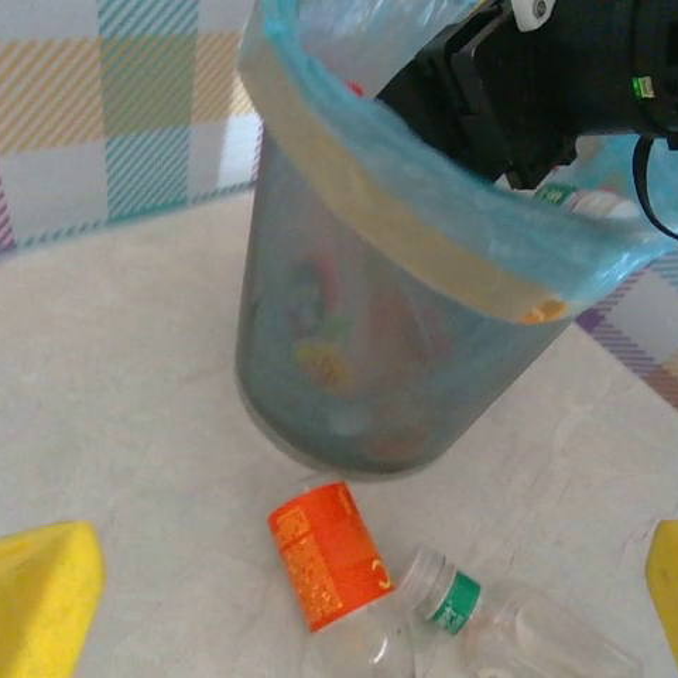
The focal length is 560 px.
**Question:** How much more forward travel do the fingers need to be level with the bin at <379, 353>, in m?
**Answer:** 0.211 m in the pointing direction.

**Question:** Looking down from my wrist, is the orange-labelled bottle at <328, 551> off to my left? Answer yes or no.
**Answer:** yes

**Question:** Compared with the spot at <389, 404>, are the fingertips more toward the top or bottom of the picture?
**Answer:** The fingertips are closer to the bottom edge than the spot at <389, 404>.

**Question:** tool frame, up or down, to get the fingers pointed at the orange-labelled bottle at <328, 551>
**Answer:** Move down.

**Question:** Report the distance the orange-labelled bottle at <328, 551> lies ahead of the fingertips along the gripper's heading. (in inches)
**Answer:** The orange-labelled bottle at <328, 551> is 7.0 in ahead.

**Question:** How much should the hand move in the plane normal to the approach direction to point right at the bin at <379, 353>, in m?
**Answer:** It's 0.005 m to the right and 0.072 m down.

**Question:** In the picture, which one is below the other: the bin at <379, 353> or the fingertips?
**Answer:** In the picture, the fingertips are below the bin at <379, 353>.

